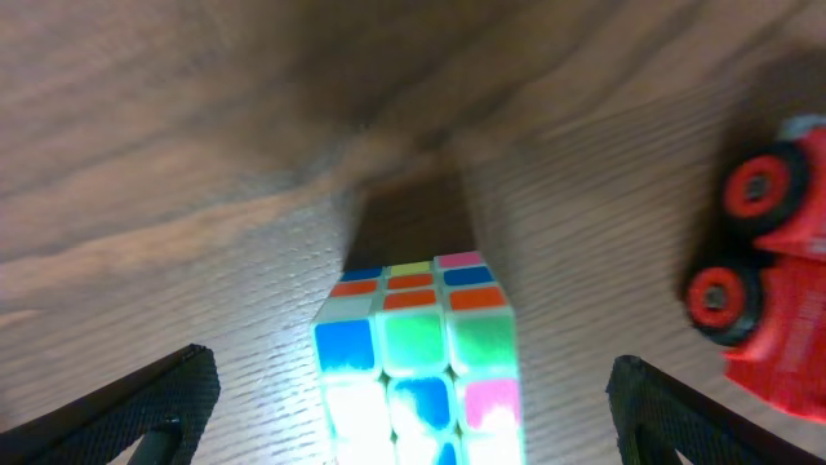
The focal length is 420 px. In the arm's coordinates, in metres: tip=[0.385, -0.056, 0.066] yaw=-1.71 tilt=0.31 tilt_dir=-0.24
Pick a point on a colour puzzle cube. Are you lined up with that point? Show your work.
Colour puzzle cube: at (414, 327)
Spot straight below the gripper: (406, 349)
Offset right in the picture ≈ 0.003 m
Offset up in the picture ≈ 0.006 m
Picture right, in the arm's axes = (cos(yaw), sin(yaw)) = (cos(-1.71), sin(-1.71)) = (-0.139, -0.990)
Picture up, in the arm's axes = (-sin(yaw), cos(yaw)) = (0.990, -0.139)
Move = offset right × picture right + offset up × picture up = 0.003 × (-0.139, -0.990) + 0.006 × (0.990, -0.139) = (0.006, -0.004) m
Goal = tip + move = (0.385, -0.056) + (0.006, -0.004) = (0.391, -0.060) m
Distance to move = √(0.006² + (-0.004)²) = 0.007 m
Lined up (within 0.02 m)? 0.007 < 0.02, so yes
